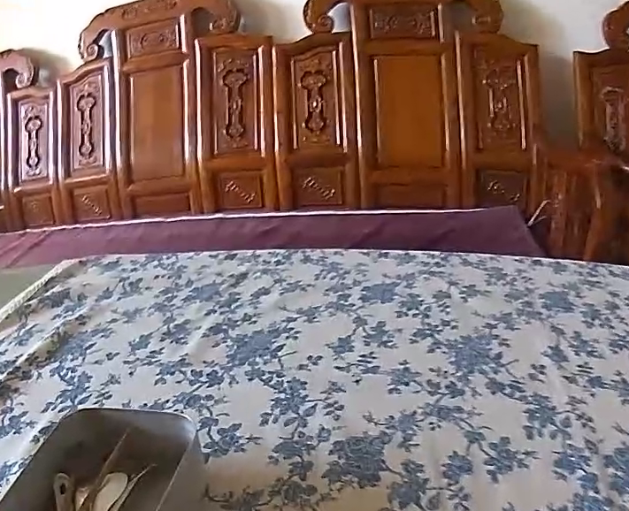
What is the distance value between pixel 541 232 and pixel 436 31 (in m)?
0.599

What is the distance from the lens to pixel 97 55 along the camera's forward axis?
1.550m

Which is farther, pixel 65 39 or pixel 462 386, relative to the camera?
pixel 65 39

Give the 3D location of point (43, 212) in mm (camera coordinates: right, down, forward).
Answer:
(-881, -182, 1653)

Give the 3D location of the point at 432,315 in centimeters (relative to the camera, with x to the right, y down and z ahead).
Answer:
(13.8, 6.7, 62.9)

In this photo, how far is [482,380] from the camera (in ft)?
1.633

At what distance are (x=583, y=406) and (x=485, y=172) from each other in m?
1.020

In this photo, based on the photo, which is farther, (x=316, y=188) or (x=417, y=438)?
(x=316, y=188)

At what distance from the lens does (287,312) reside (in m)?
0.658

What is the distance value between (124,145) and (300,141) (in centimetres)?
53.8

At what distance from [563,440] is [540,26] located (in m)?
1.297

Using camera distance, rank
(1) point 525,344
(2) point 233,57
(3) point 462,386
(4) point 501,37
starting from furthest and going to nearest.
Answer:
(2) point 233,57
(4) point 501,37
(1) point 525,344
(3) point 462,386

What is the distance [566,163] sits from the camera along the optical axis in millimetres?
1015

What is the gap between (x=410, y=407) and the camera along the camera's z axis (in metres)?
0.469

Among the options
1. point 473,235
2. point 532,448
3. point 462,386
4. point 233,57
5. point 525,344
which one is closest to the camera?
point 532,448

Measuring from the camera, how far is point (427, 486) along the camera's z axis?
1.227 feet

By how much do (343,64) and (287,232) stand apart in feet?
1.667

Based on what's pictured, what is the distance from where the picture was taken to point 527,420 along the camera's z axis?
17.29 inches

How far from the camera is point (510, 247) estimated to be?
1132mm

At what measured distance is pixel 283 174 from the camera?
1492 mm

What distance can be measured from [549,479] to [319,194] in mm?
1173

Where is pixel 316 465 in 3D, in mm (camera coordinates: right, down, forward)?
(2, 163, 403)

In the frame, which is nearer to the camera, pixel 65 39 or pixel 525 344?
pixel 525 344
